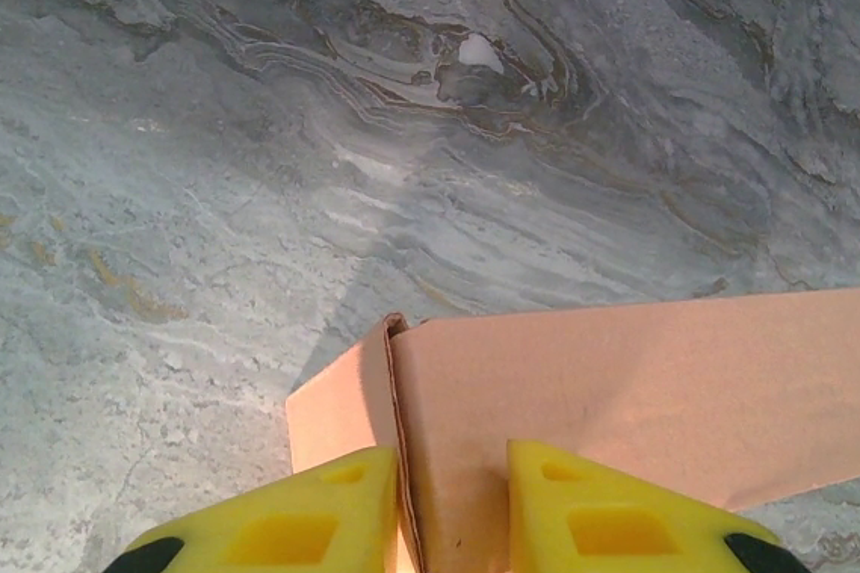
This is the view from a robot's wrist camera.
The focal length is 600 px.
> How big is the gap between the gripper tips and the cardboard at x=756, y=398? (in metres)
0.068 metres
